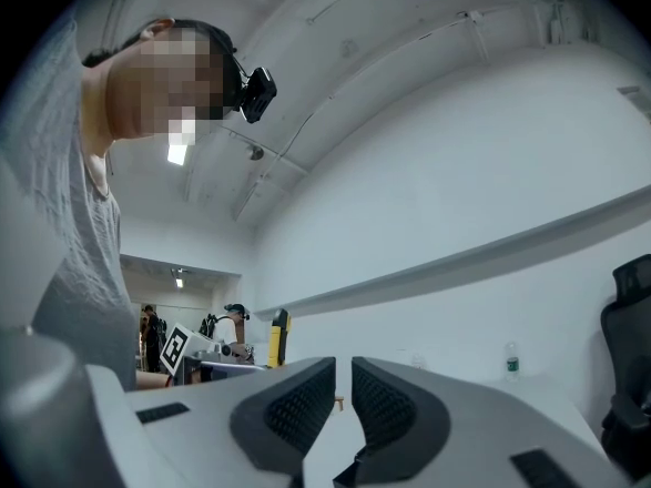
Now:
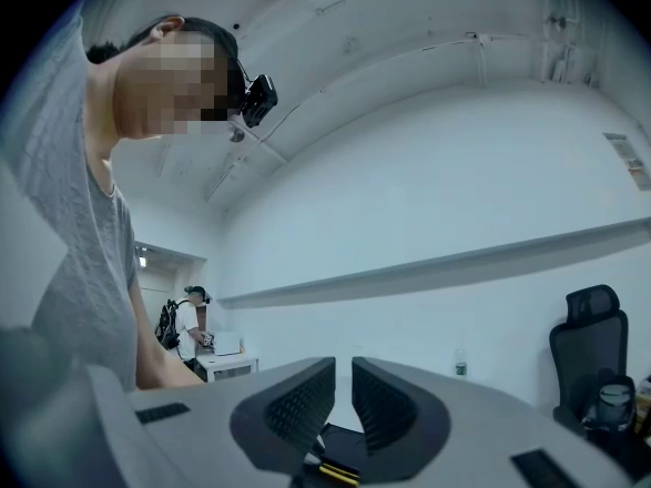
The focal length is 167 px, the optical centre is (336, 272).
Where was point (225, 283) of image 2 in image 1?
[260, 296]
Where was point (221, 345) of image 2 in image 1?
[260, 356]
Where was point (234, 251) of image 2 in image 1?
[267, 264]
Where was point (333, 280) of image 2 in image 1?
[369, 282]
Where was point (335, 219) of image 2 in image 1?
[365, 220]
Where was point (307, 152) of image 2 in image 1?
[326, 160]
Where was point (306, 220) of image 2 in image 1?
[335, 226]
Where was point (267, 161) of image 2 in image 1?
[289, 174]
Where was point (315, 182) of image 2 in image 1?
[339, 187]
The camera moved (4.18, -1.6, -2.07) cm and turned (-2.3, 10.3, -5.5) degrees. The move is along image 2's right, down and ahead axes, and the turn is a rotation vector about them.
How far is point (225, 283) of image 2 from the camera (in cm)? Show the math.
In image 1: (260, 296)
Lens distortion: too large to triangulate
Depth by eye ≈ 209.0 cm
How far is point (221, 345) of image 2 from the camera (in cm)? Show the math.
In image 1: (260, 356)
Lens distortion: too large to triangulate
Depth by eye ≈ 160.9 cm
